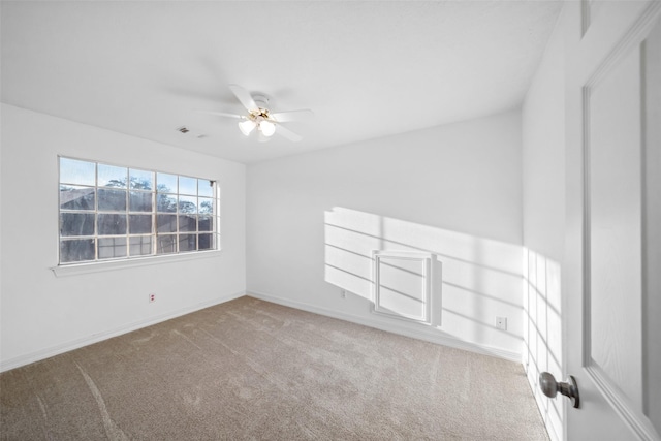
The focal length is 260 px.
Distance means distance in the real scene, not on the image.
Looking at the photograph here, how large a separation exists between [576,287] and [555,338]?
1282 mm

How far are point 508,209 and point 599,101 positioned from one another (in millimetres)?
2315

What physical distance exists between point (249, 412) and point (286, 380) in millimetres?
412

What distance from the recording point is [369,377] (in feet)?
7.35

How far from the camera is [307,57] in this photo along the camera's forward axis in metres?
1.73

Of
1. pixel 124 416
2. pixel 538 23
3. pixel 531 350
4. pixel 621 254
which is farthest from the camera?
pixel 531 350

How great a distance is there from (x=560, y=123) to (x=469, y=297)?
1865 millimetres

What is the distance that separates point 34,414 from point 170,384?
83 cm

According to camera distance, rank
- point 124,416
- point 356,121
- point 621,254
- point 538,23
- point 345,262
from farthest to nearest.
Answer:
1. point 345,262
2. point 356,121
3. point 124,416
4. point 538,23
5. point 621,254

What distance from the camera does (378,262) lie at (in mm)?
3246

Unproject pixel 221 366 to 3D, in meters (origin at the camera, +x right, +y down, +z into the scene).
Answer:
(-1.03, 1.38, 2.42)

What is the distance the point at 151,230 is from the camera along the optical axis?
353 centimetres

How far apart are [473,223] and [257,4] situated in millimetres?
2627

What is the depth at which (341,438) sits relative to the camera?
1625 millimetres

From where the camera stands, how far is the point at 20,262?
8.01ft

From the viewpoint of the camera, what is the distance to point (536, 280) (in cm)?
201

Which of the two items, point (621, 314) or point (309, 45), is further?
point (309, 45)

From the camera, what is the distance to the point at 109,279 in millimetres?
3053

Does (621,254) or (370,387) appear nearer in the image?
(621,254)

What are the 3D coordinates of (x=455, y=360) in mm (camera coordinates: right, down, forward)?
(1231, 1378, 2504)

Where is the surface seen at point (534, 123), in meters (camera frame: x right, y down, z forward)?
(1.62, -0.77, 2.03)

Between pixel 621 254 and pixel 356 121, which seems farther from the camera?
pixel 356 121

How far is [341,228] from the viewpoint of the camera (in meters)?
3.61
